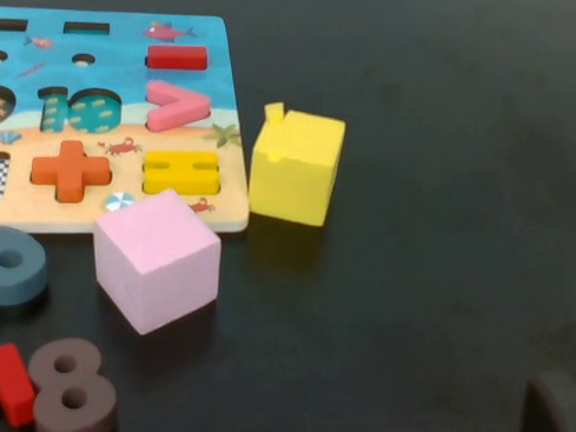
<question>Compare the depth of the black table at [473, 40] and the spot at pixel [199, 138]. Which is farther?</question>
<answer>The black table at [473, 40]</answer>
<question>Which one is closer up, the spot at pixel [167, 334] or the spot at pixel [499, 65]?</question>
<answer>The spot at pixel [167, 334]</answer>
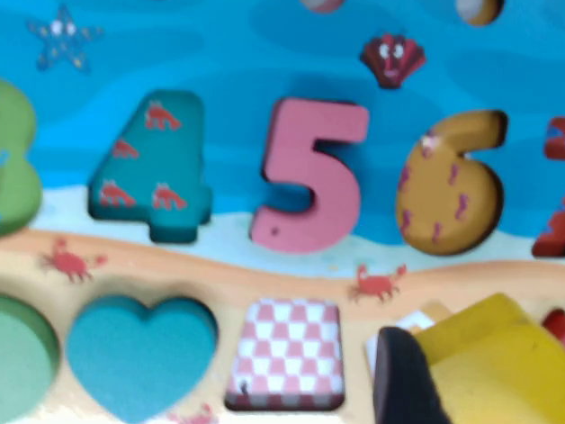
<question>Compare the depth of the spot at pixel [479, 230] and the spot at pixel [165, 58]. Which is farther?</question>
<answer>The spot at pixel [479, 230]</answer>
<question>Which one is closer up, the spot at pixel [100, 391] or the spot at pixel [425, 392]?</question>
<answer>The spot at pixel [425, 392]</answer>
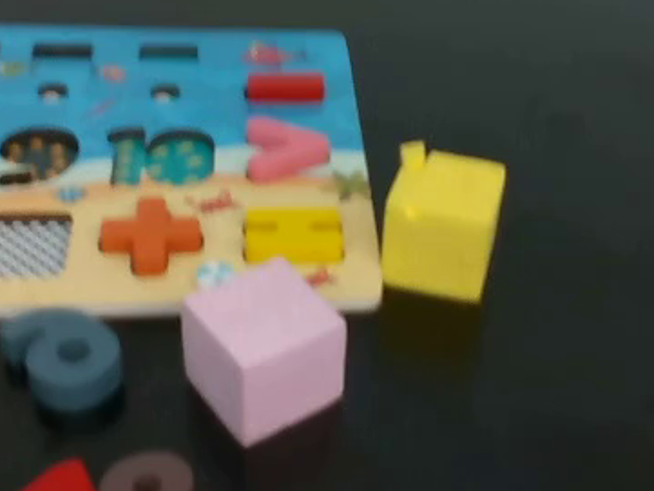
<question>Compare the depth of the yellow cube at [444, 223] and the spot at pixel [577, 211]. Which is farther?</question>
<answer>The spot at pixel [577, 211]</answer>
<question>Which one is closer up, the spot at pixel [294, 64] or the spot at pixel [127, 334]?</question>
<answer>The spot at pixel [127, 334]</answer>
